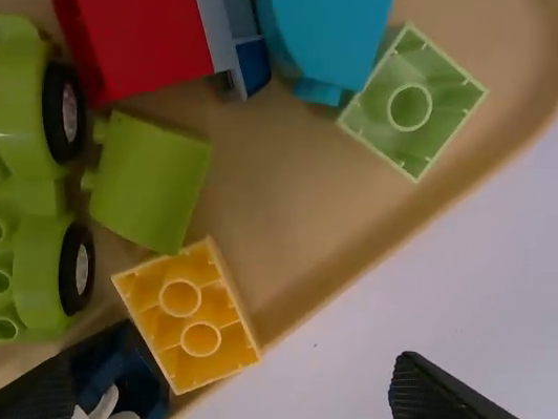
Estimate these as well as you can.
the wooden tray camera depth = 6 inches
